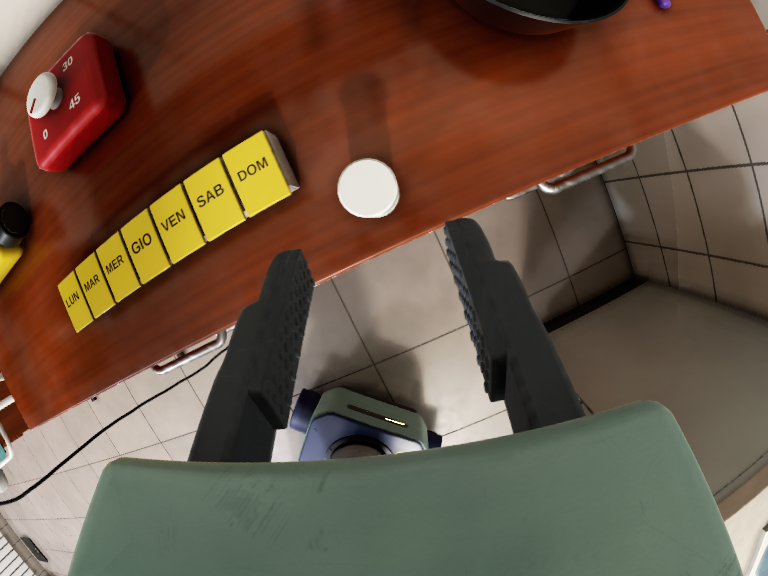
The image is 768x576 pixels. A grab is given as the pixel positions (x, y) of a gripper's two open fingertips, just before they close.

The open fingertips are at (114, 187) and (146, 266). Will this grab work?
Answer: No

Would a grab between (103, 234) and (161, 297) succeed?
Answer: Yes

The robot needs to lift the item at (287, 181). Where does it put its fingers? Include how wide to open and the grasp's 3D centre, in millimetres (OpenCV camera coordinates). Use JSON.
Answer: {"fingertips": [[143, 201], [179, 286]], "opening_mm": 64, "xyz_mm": [-150, -30, 219]}

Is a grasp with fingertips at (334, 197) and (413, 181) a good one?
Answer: Yes

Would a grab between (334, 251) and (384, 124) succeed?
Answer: Yes

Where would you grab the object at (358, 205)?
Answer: [[344, 228], [402, 156]]

